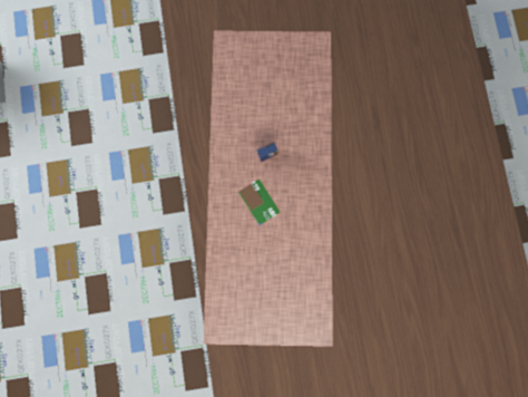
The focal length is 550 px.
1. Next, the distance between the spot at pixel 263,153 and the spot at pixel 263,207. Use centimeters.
12.4 cm
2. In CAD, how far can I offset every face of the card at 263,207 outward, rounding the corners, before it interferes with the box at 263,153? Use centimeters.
3.6 cm
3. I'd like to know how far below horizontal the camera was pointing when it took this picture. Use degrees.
85 degrees
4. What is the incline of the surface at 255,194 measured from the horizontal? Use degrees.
0 degrees
